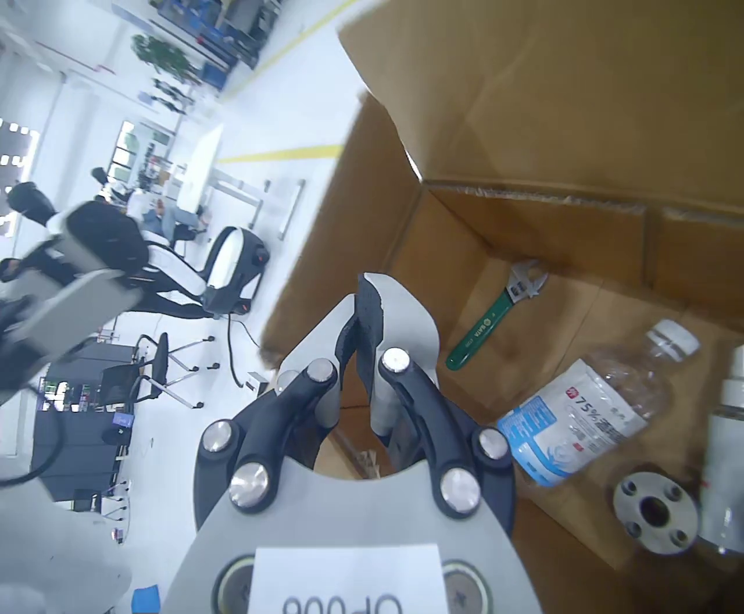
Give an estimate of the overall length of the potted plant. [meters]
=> 1.04m.
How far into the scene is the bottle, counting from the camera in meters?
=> 0.19m.
